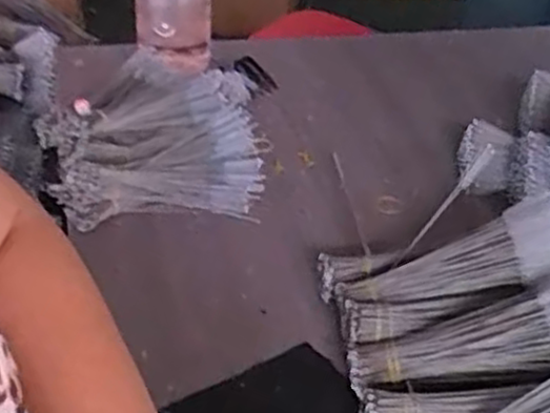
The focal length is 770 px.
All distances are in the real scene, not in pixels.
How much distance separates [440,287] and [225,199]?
288mm

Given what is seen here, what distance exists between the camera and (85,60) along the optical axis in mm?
1198

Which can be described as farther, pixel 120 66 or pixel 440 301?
pixel 120 66

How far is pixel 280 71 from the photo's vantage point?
3.906ft

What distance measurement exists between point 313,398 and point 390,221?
1.015 feet

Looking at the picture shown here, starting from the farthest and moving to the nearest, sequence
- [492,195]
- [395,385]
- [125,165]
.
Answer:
[492,195]
[125,165]
[395,385]

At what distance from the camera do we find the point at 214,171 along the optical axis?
0.907 meters

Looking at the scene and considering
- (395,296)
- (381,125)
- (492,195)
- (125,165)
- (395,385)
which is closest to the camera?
(395,385)

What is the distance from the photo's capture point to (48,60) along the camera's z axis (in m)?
1.192

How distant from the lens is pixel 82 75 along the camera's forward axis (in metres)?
1.180

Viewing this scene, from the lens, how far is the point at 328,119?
3.687 ft

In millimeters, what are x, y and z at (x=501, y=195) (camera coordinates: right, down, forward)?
(293, -13, 991)

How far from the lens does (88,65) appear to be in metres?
1.192

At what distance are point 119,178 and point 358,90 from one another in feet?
1.453

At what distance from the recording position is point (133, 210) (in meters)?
0.911

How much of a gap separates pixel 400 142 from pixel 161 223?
382mm

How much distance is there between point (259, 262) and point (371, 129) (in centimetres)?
33.4

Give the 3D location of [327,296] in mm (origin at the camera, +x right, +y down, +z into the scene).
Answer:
(56, 97, 817)

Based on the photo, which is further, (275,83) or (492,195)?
(275,83)

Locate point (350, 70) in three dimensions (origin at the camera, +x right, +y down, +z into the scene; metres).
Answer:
(0.119, -0.211, 1.213)

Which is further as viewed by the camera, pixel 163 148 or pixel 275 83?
pixel 275 83

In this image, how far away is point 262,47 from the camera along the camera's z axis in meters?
1.258

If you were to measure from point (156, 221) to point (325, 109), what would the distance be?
0.351 metres
